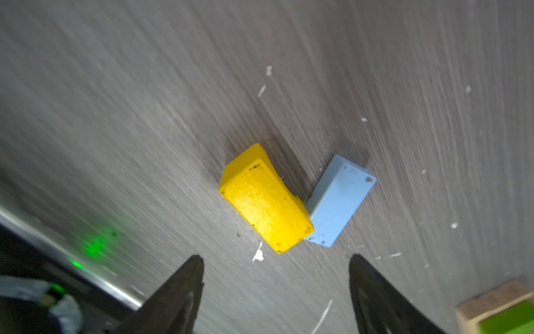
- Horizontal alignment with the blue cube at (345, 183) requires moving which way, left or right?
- right
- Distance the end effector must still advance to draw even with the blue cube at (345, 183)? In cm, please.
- 4.0 cm
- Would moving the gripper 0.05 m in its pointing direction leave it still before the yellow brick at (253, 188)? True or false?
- false
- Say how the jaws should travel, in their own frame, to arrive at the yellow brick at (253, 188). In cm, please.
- 0.9 cm left / 3.0 cm up / 2.1 cm forward
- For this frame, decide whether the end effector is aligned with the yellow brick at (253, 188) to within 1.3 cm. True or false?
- false
